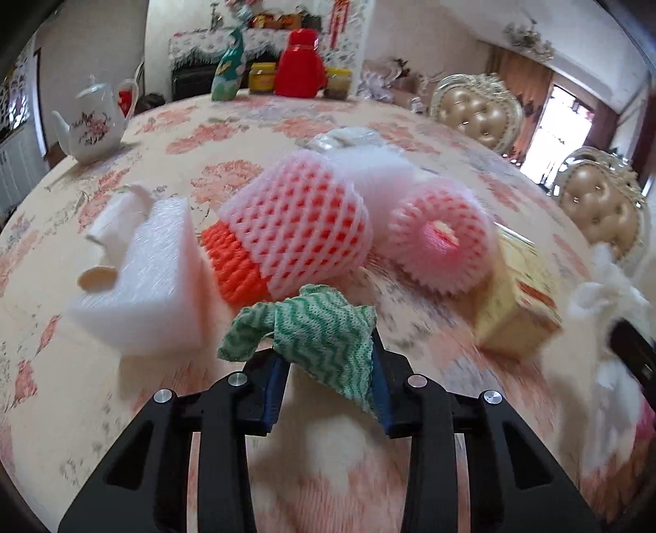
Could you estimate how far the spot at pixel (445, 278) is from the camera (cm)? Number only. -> 16.6
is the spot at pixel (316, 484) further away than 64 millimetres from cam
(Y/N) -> Y.
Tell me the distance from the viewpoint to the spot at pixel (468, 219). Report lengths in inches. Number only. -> 5.7
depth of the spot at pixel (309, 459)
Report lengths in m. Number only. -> 0.097
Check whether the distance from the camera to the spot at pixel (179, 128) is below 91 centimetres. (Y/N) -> Y.
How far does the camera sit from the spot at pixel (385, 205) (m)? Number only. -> 0.168
